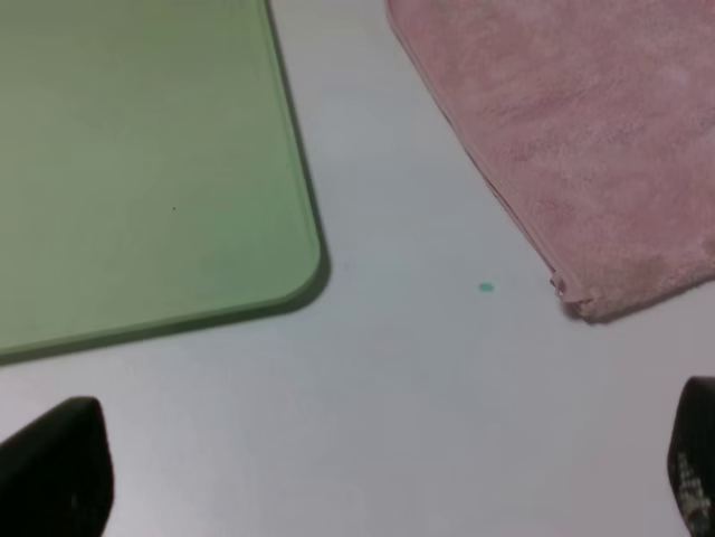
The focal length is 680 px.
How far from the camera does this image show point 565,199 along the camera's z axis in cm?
40.4

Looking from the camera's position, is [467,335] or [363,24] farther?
[363,24]

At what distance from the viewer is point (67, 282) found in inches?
15.26

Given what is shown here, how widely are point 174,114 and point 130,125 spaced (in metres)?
0.03

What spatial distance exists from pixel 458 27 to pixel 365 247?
182mm

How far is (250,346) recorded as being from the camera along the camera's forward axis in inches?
14.69

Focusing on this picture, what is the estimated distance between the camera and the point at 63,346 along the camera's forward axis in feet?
1.23

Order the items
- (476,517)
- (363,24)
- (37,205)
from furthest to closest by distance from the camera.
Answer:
1. (363,24)
2. (37,205)
3. (476,517)

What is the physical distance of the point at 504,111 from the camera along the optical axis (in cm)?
44.0

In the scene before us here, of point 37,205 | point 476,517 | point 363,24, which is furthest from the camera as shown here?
point 363,24

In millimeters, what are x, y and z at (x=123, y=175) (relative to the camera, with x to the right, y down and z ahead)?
(-144, -54, 423)

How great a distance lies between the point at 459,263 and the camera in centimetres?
40.0

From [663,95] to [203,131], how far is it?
29.5cm

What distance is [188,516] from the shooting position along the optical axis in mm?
325

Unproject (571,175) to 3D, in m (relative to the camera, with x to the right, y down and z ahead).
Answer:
(0.130, -0.053, 0.413)

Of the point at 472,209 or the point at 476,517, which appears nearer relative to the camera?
the point at 476,517

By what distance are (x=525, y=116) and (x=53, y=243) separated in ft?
0.98

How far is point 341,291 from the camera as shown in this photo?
391mm

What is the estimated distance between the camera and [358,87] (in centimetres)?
48.6

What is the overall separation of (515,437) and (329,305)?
0.12m

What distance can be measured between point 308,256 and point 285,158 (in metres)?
0.07

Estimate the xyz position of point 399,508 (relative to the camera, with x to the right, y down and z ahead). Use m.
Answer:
(0.020, 0.116, 0.324)
